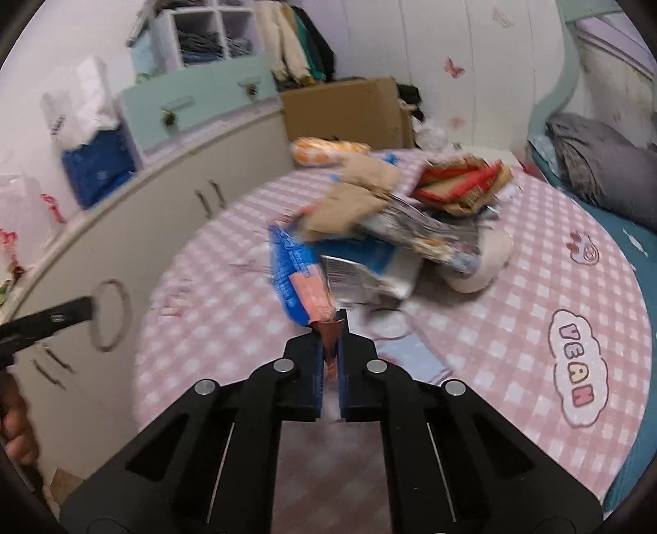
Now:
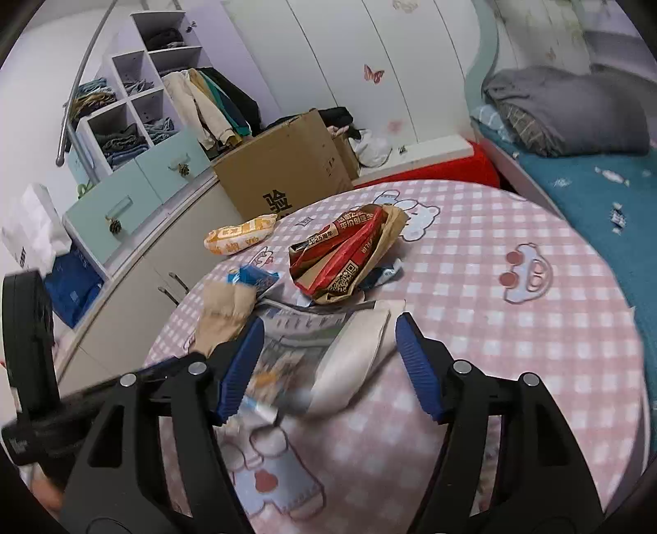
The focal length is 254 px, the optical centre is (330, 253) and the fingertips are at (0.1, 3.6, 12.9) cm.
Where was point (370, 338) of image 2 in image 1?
[504, 243]
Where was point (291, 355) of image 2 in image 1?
[442, 235]
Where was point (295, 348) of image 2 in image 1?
[441, 233]
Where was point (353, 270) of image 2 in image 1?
[478, 194]
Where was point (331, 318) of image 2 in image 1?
[455, 226]
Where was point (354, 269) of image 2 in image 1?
[479, 193]
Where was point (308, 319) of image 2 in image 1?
[436, 222]
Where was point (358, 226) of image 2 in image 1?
[478, 168]
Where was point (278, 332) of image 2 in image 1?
[416, 219]
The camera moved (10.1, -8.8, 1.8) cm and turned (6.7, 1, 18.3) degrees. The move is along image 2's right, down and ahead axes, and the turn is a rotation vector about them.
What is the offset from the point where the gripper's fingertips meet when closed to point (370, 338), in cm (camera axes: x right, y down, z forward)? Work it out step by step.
In image 1: (504, 243)
Lens distortion: too large to triangulate
Depth: about 15.6 cm
Right of the camera: about 2.6 cm
Down from the camera: about 5.5 cm
From the fingertips = (right, down, depth) - fingertips = (2.6, 5.5, 15.6) - (0.1, 3.6, 12.9) = (2.5, 1.9, 2.7) cm
Would closing now pinch that exact spot? no
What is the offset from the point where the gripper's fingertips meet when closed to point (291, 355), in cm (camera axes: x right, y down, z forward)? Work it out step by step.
In image 1: (442, 235)
Lens distortion: too large to triangulate
Depth: about 16.2 cm
Right of the camera: about -2.7 cm
Down from the camera: about 7.0 cm
From the fingertips = (right, down, depth) - fingertips = (-2.7, 7.0, 16.2) - (0.1, 3.6, 12.9) = (-2.8, 3.4, 3.3) cm
Would closing now pinch that exact spot? no
